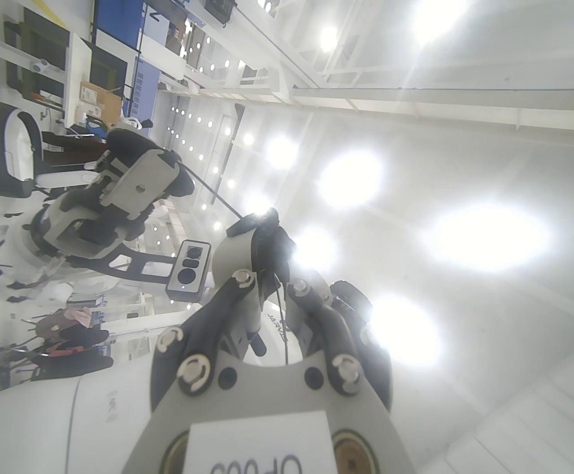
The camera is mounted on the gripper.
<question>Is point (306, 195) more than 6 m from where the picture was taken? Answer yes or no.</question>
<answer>No.</answer>
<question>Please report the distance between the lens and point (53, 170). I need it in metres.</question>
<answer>1.94</answer>
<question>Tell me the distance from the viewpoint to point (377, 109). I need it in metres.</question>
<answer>3.48</answer>
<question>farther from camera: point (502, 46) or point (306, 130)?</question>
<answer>point (306, 130)</answer>
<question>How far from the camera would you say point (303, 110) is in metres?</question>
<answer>4.64</answer>
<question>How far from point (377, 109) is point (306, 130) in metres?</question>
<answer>1.50</answer>
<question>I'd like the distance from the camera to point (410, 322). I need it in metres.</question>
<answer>3.15</answer>
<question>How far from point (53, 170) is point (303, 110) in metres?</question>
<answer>4.51</answer>
